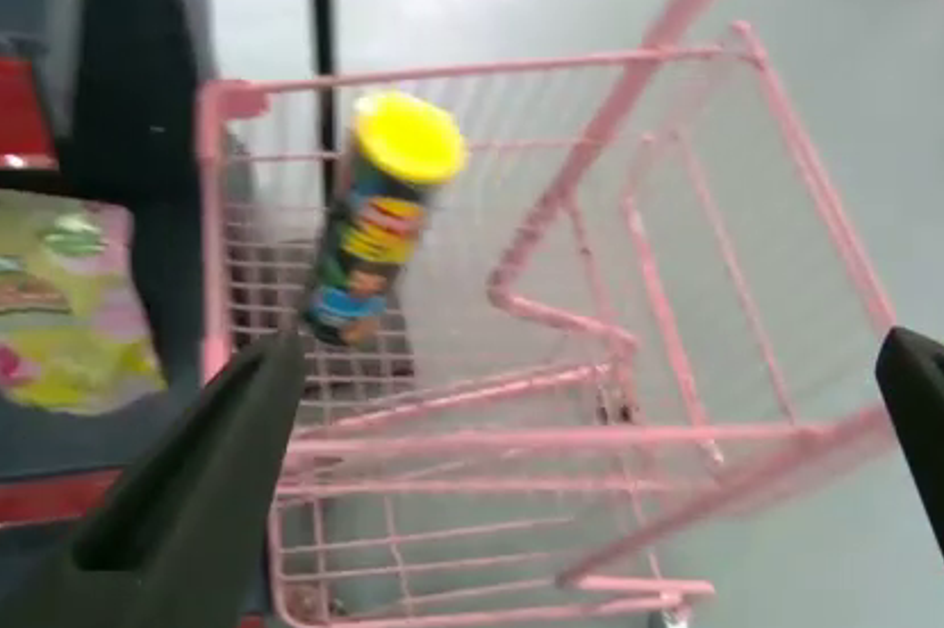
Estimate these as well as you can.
the yellow lid near <408, 133>_width (centimeters) = 7.0
measured depth of the yellow lid near <408, 133> (centimeters) = 46.3
